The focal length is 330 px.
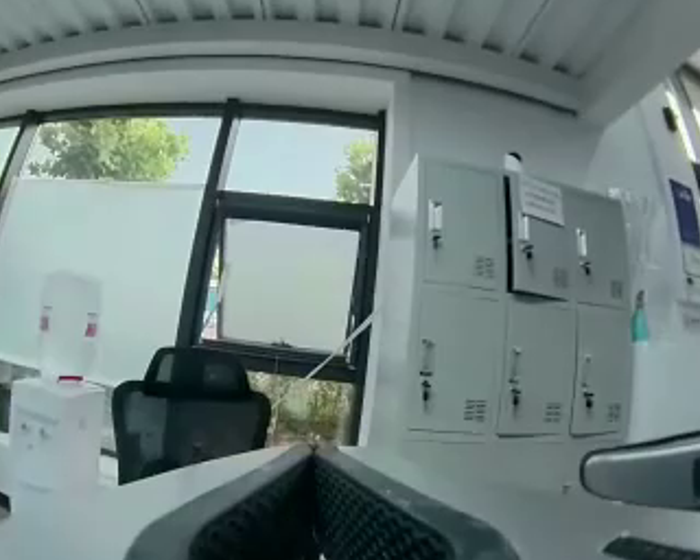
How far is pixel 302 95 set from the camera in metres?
1.764

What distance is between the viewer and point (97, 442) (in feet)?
3.462

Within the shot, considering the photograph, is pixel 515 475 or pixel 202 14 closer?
pixel 515 475

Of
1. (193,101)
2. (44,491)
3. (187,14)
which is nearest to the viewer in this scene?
(44,491)

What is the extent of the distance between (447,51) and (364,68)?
1.545 feet

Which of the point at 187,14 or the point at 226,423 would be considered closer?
the point at 226,423

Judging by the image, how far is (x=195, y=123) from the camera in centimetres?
181.3

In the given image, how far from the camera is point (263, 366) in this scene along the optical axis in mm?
1527

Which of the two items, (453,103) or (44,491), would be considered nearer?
(44,491)

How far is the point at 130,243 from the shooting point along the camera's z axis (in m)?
1.596

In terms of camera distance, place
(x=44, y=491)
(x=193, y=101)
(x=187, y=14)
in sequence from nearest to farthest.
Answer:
(x=44, y=491) < (x=187, y=14) < (x=193, y=101)

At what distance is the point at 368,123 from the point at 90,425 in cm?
211.1

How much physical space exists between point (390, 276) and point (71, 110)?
8.098ft

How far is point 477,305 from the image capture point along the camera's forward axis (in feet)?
3.263

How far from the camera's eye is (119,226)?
1611mm

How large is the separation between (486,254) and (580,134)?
145.9cm

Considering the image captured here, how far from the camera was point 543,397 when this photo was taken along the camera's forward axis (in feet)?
3.170

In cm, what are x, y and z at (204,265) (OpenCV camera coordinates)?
(-74.1, -7.7, 158.0)

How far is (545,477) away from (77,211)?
263.7cm

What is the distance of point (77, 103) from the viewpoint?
1.671 metres

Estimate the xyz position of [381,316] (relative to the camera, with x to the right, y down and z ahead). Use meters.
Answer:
(0.134, 0.151, 1.382)

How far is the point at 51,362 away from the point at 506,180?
1.822 metres

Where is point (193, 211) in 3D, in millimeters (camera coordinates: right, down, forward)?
(-855, -390, 1673)
